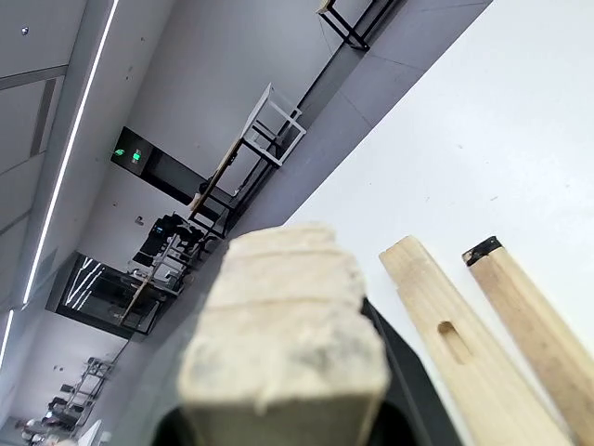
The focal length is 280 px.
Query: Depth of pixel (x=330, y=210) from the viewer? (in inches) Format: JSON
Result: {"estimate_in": 17.4}
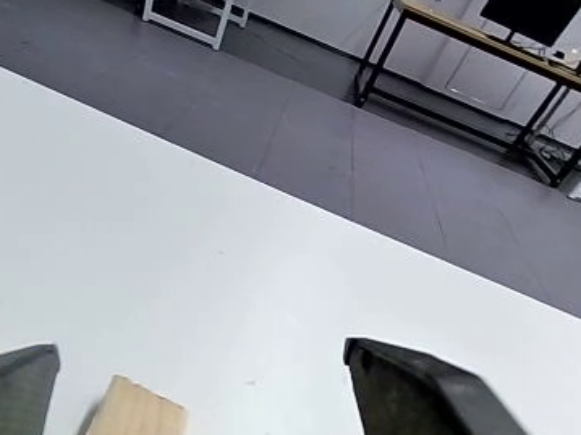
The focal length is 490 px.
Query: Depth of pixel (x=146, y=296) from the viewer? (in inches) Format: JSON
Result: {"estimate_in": 10.1}
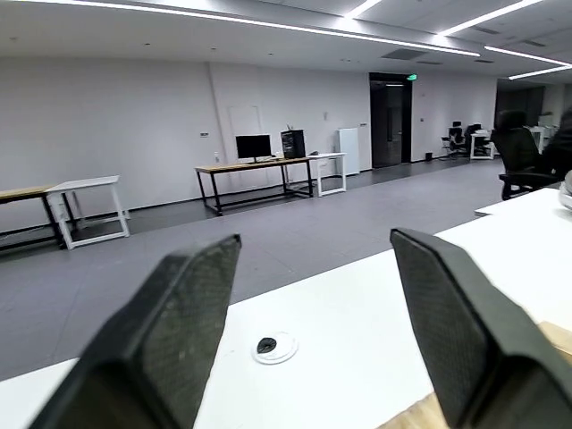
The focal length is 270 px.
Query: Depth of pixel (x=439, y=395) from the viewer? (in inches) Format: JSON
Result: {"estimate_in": 2.8}
